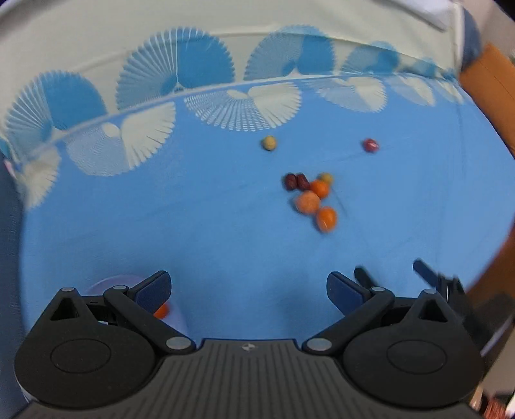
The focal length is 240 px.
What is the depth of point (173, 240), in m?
0.38
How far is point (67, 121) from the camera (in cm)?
39.3
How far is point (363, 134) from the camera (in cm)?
50.3
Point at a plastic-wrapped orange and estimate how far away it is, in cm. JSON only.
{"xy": [306, 202], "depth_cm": 39.5}
